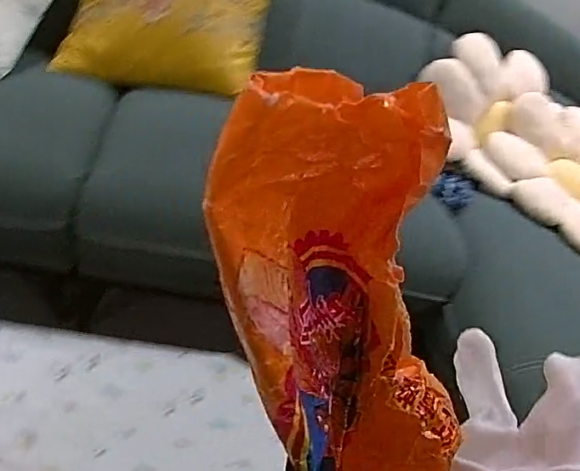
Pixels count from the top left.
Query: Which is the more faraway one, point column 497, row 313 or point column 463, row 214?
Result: point column 463, row 214
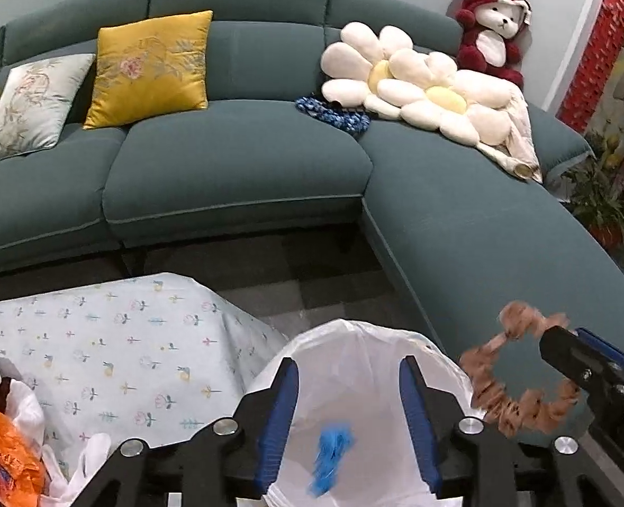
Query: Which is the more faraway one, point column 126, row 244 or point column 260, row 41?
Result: point column 260, row 41
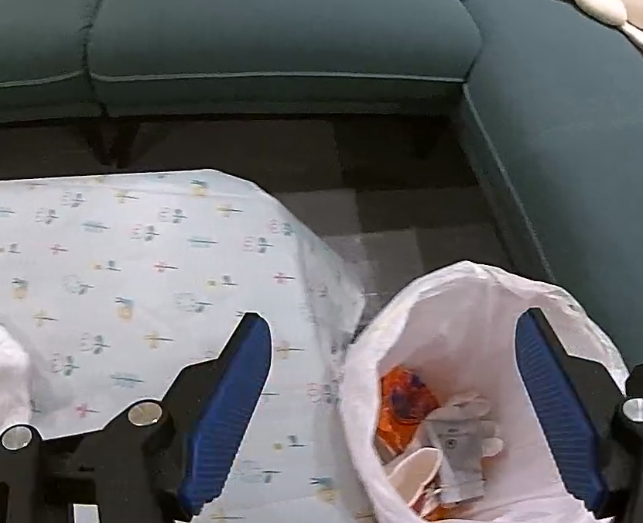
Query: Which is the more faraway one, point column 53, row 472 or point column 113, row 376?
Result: point column 113, row 376
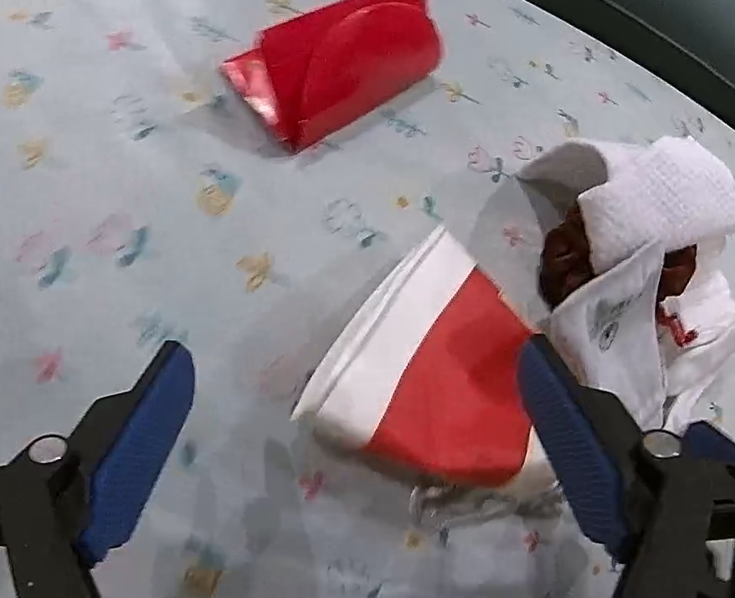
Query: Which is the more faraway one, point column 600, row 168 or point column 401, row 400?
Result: point column 600, row 168
